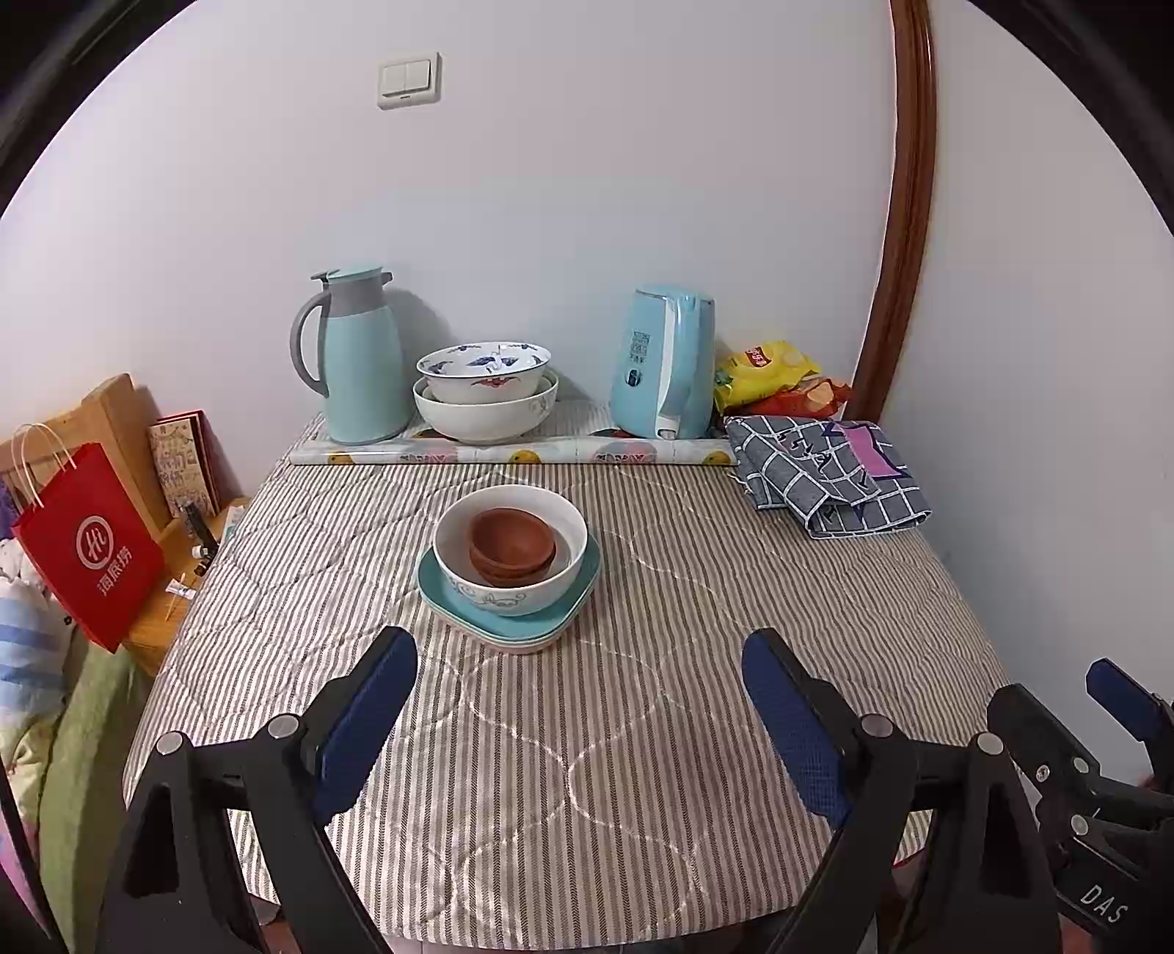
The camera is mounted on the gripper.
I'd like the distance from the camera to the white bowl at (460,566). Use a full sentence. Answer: The distance between the camera and the white bowl at (460,566) comes out to 13.7 inches.
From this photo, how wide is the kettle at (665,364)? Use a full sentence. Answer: The width of the kettle at (665,364) is 5.1 inches.
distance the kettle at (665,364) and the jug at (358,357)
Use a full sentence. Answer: Taking depth into account, the kettle at (665,364) and the jug at (358,357) are 15.6 inches apart.
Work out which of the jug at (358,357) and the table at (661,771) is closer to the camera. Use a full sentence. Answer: Looking at the jug at (358,357) and the table at (661,771), what sits nearer the lens is the table.
